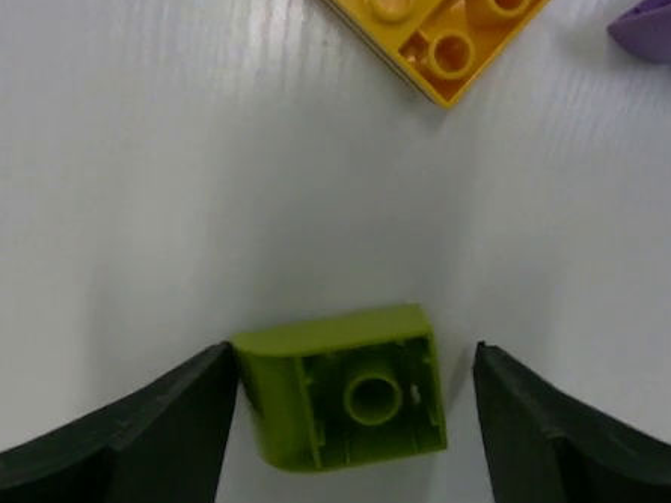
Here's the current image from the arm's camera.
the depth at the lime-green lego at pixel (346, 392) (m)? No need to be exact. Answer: 0.13 m.
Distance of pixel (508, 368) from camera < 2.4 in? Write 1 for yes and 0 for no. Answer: 0
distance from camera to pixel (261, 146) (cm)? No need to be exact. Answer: 14 cm.
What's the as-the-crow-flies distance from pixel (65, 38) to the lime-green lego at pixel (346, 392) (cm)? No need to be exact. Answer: 10 cm.
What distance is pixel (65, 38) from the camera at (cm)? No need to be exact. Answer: 14 cm.
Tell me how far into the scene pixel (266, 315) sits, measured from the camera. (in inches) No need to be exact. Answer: 6 in.
